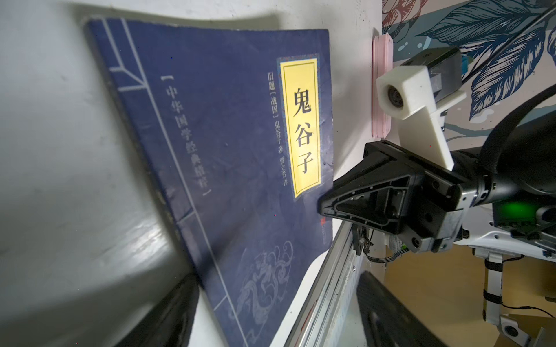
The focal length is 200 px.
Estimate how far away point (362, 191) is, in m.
0.173
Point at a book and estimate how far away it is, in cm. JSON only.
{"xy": [223, 98], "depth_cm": 9.0}
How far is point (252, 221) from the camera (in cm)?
11.6
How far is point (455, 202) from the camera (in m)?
0.148
